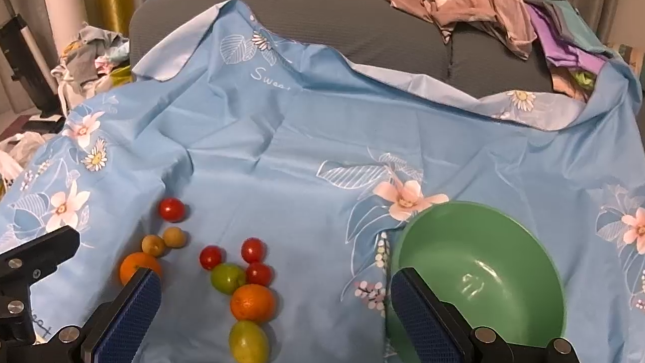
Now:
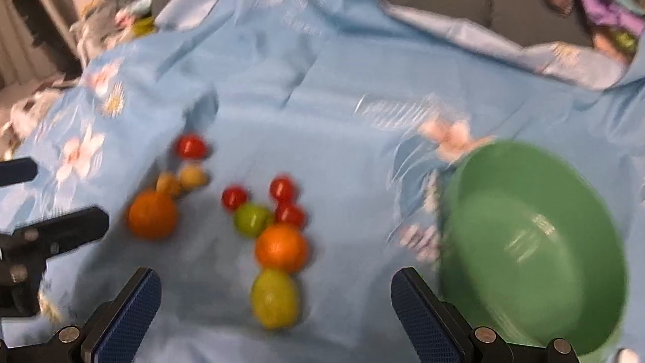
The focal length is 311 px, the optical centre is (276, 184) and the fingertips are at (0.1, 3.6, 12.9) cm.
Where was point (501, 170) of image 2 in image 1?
[446, 227]
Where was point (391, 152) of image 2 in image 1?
[348, 213]
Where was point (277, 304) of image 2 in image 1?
[251, 347]
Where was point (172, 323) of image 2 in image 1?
out of view
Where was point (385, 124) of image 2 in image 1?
[345, 184]
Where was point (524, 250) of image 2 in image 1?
[469, 293]
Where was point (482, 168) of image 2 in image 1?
[428, 227]
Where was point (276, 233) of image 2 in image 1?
[248, 289]
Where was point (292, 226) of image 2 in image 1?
[261, 283]
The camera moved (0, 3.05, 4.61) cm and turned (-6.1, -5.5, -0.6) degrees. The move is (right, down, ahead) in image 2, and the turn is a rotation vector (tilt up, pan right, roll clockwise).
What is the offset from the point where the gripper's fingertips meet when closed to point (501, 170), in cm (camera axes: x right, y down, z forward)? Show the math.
Match in image 1: (446, 227)
Lens distortion: too large to triangulate
Depth by eye ≈ 24.2 cm
Right of the camera ≈ 21.7 cm
Down from the camera ≈ -1.3 cm
Offset = (right, down, depth) − fingertips = (21.7, -1.3, 24.2) − (0.1, 3.6, 12.9) = (21.6, -4.9, 11.3) cm
Would closing now pinch that exact spot? no
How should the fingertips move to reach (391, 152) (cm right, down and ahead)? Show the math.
Match in image 1: (348, 213)
Lens distortion: too large to triangulate
Depth by eye ≈ 31.8 cm
Right of the camera ≈ 12.5 cm
Down from the camera ≈ -3.5 cm
Offset = (right, down, depth) − fingertips = (12.5, -3.5, 31.8) − (0.1, 3.6, 12.9) = (12.4, -7.1, 18.9) cm
Would closing now pinch that exact spot? no
